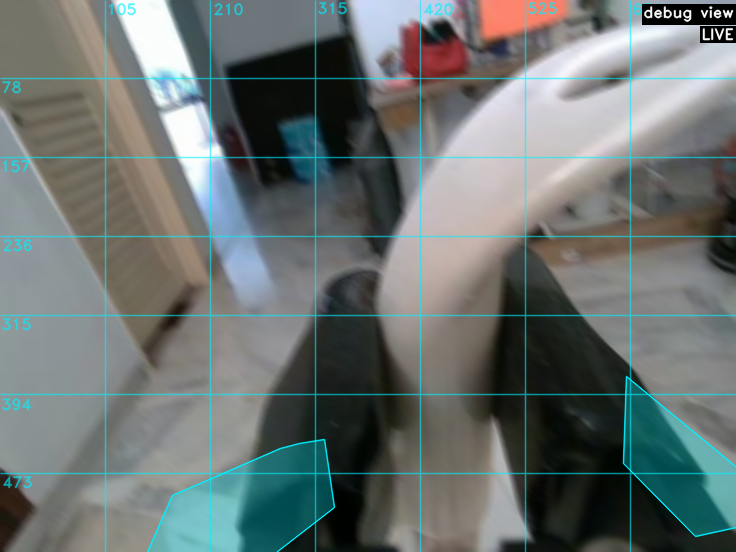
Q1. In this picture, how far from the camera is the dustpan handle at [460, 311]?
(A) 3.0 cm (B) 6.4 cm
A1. (B)

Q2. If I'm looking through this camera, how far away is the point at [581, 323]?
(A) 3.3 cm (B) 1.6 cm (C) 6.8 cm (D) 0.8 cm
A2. (C)

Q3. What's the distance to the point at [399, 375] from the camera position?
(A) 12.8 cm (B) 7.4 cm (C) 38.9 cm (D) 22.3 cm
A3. (B)

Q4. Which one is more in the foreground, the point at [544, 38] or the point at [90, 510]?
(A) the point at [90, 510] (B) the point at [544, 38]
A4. (A)

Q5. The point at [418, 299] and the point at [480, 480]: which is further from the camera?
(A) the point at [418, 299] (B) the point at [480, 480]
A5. (B)

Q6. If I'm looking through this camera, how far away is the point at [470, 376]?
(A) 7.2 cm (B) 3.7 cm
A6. (A)

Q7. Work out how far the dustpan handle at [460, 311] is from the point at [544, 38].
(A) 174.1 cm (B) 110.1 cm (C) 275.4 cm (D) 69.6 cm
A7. (A)

